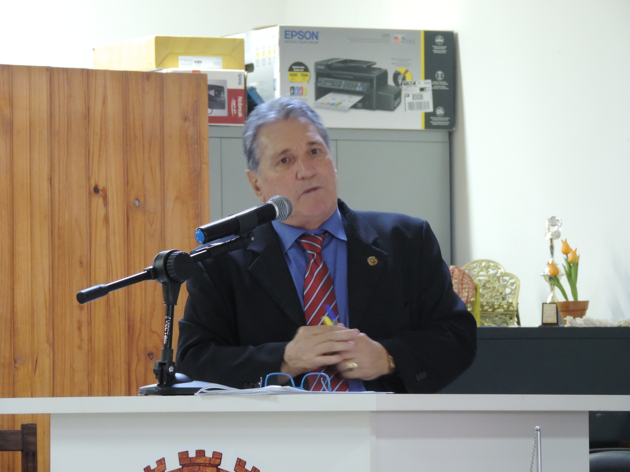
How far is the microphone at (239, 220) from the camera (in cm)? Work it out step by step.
Opposite edges: (197, 241), (291, 203)
Real span across the view ≈ 20.0 cm
Span in pixels = √((291 − 197)² + (241 − 203)²) = 101 px
Focal length ≈ 4530 px
Distance = focal length × real span / span in pixels = 4530 × 20.0 / 101 = 897.0 cm
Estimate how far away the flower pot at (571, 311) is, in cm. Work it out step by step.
Opposite edges: (556, 303), (588, 303)
Real span across the view ≈ 8.9 cm
Span in pixels = 588 − 556 = 32 px
Distance = focal length × real span / span in pixels = 4530 × 8.9 / 32 = 1259.9 cm
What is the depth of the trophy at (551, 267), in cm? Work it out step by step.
Opposite edges: (551, 216), (551, 325)
Real span across the view ≈ 29.7 cm
Span in pixels = 325 − 216 = 109 px
Distance = focal length × real span / span in pixels = 4530 × 29.7 / 109 = 1234.3 cm
